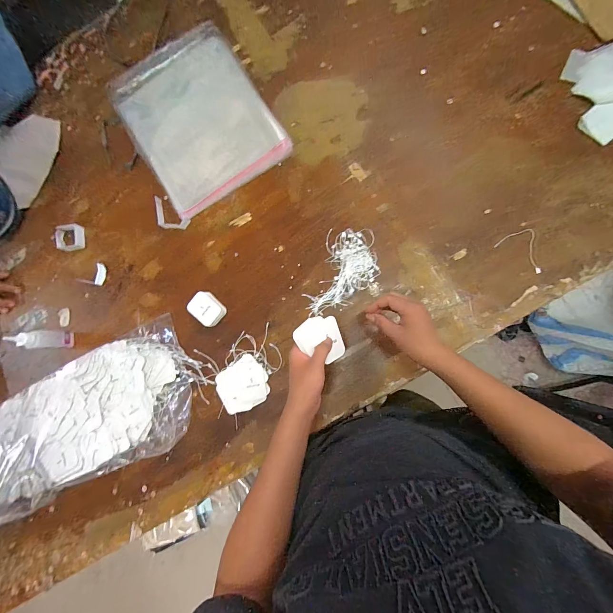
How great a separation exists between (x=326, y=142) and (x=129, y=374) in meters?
0.677

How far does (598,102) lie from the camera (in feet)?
1.878

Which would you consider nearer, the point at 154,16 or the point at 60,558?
the point at 60,558

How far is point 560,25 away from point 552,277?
1.746ft

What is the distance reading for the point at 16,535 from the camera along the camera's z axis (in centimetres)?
64.8

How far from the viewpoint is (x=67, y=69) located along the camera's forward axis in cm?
77.6

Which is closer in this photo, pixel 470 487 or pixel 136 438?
pixel 470 487

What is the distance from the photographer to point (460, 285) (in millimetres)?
587

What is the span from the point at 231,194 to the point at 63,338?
0.515 metres

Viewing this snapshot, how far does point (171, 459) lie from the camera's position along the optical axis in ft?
2.076

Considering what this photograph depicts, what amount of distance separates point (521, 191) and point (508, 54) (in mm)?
312

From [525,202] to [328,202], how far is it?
39.3cm

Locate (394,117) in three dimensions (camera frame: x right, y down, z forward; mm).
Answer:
(193, -415, 648)

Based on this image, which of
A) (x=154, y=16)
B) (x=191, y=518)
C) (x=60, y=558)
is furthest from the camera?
(x=191, y=518)

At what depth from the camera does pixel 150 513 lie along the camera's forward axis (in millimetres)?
622

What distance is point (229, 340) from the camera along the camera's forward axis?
647mm

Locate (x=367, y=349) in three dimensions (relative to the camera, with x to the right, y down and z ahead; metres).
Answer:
(0.127, 0.089, 0.618)

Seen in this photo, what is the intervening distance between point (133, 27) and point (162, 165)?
39.5 centimetres

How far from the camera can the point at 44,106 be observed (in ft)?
2.551

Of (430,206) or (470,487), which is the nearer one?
(470,487)

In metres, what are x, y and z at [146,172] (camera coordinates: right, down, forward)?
(-0.387, -0.325, 0.712)

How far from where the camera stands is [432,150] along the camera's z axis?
2.073 feet

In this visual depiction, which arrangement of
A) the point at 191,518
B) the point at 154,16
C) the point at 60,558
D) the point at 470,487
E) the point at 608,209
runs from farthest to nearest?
the point at 191,518 → the point at 154,16 → the point at 60,558 → the point at 608,209 → the point at 470,487
